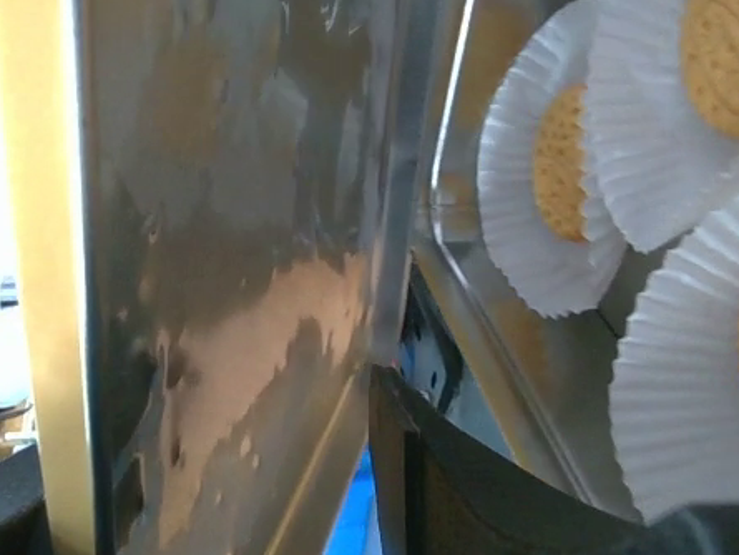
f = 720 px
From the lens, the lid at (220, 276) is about 92 mm away.
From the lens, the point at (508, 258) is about 252 mm away.
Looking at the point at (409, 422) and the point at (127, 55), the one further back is the point at (409, 422).
